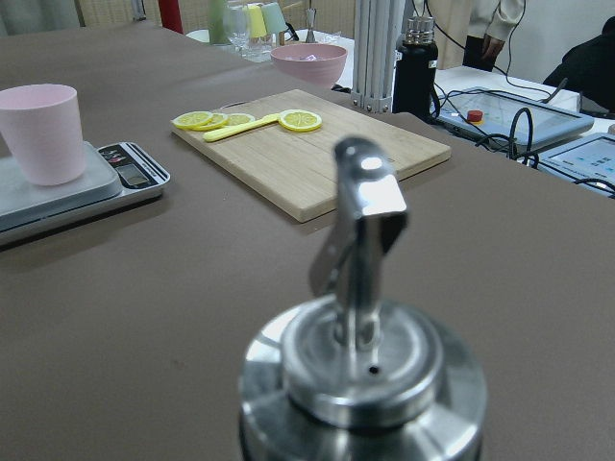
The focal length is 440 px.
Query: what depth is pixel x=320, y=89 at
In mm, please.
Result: Roughly 815 mm.
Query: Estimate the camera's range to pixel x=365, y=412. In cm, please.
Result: Roughly 14.8 cm from the viewpoint.
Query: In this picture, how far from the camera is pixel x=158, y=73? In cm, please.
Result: Around 95.1 cm.
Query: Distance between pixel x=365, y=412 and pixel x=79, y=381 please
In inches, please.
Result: Roughly 9.0 in.
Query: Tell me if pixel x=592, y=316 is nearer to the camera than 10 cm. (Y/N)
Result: N
